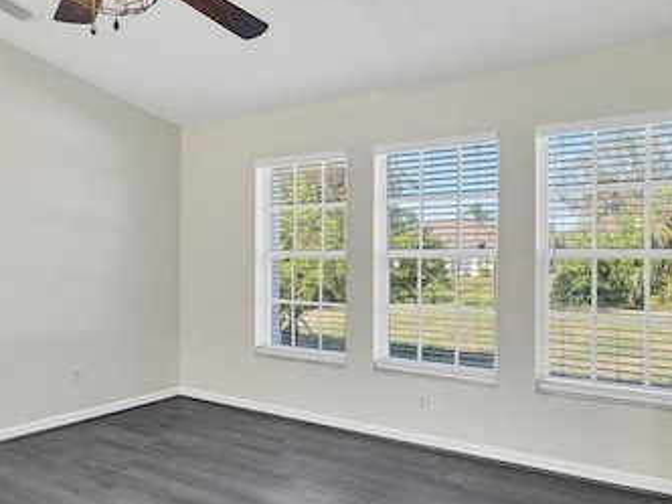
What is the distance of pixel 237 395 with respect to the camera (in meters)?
4.99

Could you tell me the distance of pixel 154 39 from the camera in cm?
391

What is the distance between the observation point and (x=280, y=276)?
4912 millimetres

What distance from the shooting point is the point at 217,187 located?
5.19 meters

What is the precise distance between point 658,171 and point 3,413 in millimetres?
4764

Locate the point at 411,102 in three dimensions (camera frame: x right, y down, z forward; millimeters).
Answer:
(568, -1078, 3915)

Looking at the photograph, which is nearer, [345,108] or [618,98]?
[618,98]

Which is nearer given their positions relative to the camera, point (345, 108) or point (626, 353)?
point (626, 353)

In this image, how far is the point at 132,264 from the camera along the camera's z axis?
5100mm

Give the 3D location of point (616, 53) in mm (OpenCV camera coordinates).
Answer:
(1650, -1163, 3039)

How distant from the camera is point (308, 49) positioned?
11.9 feet

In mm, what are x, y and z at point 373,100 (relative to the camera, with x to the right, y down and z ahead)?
(306, -1140, 4123)

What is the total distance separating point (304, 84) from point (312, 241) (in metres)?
1.26

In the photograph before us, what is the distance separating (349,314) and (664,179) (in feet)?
7.81

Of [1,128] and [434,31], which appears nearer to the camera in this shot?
[434,31]

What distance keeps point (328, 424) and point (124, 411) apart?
6.11 feet

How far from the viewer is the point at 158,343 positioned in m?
5.29

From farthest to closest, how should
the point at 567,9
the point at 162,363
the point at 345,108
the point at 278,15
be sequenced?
the point at 162,363 > the point at 345,108 > the point at 278,15 > the point at 567,9

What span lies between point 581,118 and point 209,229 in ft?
11.2

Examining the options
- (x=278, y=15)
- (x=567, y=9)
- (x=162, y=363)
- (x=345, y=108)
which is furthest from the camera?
(x=162, y=363)

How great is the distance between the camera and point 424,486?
10.2ft

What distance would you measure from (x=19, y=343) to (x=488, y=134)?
148 inches

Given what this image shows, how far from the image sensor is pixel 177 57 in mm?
4101
